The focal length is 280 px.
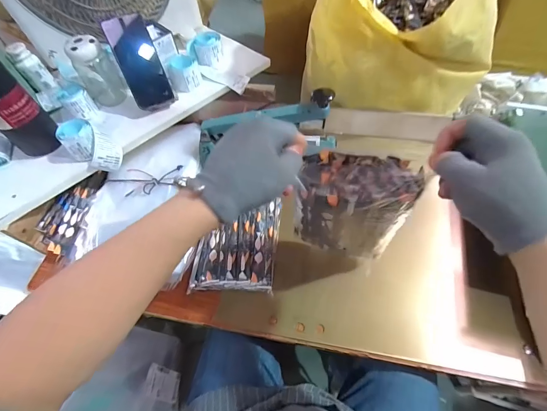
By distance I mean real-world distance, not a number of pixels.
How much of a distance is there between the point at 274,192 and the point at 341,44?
0.441 meters

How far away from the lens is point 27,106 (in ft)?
1.649

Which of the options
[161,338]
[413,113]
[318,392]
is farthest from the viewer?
[161,338]

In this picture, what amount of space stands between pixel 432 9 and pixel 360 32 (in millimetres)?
134

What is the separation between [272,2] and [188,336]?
4.630 ft

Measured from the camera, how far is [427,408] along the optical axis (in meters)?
0.435

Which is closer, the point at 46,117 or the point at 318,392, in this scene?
the point at 318,392

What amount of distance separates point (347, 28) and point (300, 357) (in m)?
0.887

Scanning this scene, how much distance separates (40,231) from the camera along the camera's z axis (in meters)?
0.552

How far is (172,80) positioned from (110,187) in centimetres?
27.8

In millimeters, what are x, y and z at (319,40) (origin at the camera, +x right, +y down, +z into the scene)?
(95, -341, 583)

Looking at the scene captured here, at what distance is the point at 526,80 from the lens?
0.821m

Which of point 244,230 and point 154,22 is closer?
point 244,230

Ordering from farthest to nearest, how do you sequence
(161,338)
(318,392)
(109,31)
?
(161,338) → (109,31) → (318,392)

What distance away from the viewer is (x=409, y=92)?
611 millimetres

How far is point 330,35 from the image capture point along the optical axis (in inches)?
21.45

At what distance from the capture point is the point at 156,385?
748 millimetres

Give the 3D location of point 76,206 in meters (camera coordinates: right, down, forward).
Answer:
(-0.404, 0.001, 0.576)

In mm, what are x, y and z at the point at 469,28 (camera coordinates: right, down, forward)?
(344, -311, 494)

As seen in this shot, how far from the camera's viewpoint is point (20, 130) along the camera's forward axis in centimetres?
51.3

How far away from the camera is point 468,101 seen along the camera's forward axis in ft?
2.905

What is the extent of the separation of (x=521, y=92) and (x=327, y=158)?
893 millimetres
